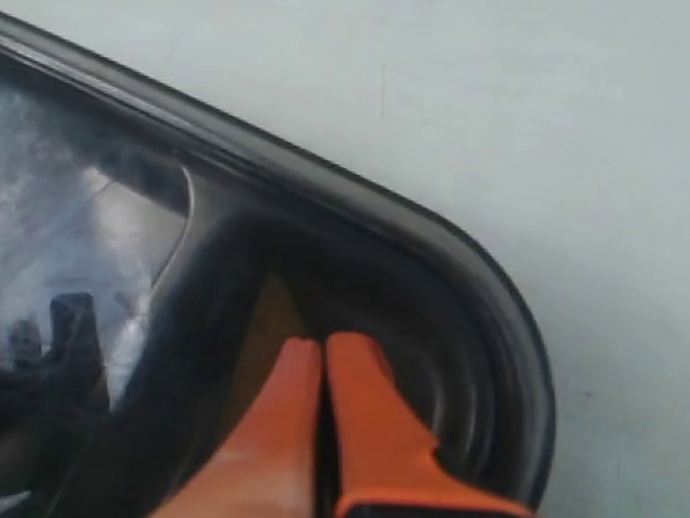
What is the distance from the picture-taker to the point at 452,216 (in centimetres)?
20.5

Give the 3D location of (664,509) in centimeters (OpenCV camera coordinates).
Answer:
(8.3, 6.4, 18.3)

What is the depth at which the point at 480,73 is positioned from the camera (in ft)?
0.70

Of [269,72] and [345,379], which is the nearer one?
[345,379]

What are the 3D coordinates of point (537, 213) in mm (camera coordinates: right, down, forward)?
(58, -14, 202)

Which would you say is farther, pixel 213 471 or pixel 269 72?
pixel 269 72

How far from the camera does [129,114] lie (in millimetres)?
167

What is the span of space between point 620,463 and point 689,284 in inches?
2.08

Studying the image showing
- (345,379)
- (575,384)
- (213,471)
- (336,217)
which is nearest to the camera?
(213,471)

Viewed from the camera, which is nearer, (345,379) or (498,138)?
(345,379)

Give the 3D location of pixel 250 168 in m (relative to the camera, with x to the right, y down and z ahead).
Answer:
(-0.023, -0.021, 0.157)

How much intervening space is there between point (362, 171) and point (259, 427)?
0.13 metres

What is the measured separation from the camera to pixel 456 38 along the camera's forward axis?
21.6cm

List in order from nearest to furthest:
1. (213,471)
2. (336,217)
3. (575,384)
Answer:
(213,471) → (336,217) → (575,384)

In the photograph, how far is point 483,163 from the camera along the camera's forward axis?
0.21m

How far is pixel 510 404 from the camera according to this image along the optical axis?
0.435 feet

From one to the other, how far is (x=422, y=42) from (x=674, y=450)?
5.50 inches

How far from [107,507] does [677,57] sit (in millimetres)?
209

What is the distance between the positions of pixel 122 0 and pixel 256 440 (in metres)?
0.20

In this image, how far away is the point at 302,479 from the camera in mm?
77

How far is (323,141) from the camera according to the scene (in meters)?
0.21

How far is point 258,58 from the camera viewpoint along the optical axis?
223mm

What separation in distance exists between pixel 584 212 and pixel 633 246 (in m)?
0.02
